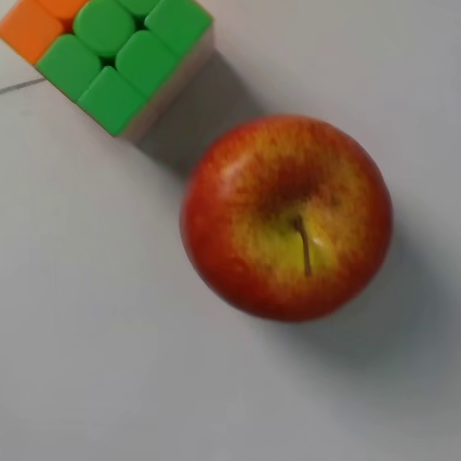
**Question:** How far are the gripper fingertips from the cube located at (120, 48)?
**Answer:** 149 millimetres

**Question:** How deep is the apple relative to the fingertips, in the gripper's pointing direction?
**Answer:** 110 millimetres

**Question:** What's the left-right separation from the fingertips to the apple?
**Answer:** Right by 17 millimetres

